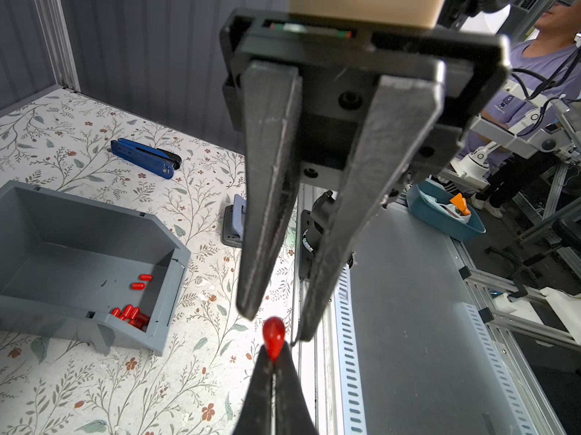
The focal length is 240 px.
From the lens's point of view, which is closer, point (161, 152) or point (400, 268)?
point (161, 152)

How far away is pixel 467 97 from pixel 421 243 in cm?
77.4

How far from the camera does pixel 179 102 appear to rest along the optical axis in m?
0.699

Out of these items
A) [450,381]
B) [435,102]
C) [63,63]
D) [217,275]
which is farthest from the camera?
[63,63]

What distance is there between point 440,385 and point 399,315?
129 mm

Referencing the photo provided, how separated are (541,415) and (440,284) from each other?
0.278m

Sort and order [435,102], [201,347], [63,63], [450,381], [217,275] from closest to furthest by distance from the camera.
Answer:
[435,102]
[201,347]
[217,275]
[450,381]
[63,63]

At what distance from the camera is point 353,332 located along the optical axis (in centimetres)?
49.2

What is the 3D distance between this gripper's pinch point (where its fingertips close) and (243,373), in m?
0.333

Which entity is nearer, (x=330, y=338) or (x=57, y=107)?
(x=330, y=338)

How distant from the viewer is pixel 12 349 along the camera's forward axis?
0.280 meters

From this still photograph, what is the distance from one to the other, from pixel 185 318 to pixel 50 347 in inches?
6.78

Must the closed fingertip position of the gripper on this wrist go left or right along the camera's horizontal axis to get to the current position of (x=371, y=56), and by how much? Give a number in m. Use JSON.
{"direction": "right", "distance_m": 0.033}

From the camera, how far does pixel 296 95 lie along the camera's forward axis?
0.083 metres

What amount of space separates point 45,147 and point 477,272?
1.122 metres

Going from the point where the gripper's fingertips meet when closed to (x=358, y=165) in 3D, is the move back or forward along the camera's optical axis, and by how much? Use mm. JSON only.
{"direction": "back", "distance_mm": 17}

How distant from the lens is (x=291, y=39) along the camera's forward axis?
8.5cm

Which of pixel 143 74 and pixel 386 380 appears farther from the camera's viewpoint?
pixel 143 74

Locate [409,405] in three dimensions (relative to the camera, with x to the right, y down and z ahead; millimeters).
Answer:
(204, 306, 446)

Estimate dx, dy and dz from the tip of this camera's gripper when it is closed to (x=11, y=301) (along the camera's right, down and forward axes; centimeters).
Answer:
(-27.3, 2.9, 12.6)

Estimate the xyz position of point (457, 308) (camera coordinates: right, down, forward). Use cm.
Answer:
(41.4, 21.3, 65.3)

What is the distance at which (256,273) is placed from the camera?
86 mm

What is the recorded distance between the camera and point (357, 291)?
563mm

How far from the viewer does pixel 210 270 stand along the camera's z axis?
1.493 feet

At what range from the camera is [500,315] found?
2.172ft

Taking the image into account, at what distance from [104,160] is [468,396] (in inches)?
34.85

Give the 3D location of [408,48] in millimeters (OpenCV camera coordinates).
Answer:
(39, -54, 86)
